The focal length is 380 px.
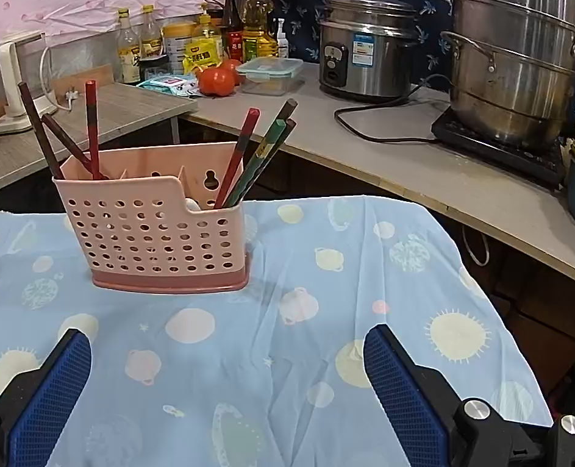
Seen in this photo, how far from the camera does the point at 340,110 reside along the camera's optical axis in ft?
2.662

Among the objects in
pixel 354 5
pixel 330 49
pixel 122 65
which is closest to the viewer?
pixel 354 5

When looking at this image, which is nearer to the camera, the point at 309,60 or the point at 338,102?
the point at 338,102

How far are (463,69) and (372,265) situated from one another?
45.3 cm

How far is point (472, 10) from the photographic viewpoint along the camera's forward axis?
53.3 cm

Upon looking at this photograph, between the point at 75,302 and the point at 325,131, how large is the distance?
0.539m

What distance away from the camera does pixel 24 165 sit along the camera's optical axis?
53.8cm

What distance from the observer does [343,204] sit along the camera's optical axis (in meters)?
0.526

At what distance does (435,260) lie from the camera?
1.443ft

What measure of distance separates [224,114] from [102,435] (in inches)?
26.94

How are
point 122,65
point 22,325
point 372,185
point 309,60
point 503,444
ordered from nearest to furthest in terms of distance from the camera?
point 503,444, point 22,325, point 372,185, point 122,65, point 309,60

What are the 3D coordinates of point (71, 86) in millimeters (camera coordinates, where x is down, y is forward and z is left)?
(-406, 851, 573)

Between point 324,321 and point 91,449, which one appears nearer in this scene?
point 91,449

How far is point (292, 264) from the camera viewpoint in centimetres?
44.2

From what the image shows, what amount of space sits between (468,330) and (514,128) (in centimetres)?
44.2

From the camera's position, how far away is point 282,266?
1.440 ft

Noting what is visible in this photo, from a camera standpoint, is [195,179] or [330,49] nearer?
[195,179]

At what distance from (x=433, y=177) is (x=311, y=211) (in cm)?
23.5

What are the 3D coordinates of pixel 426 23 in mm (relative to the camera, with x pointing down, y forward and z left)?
(-597, 923, -425)

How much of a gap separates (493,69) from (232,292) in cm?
57.0

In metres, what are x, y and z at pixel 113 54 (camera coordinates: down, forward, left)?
(-0.541, 0.951, 0.502)

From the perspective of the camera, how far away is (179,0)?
1.047 meters

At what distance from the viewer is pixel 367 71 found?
828 mm
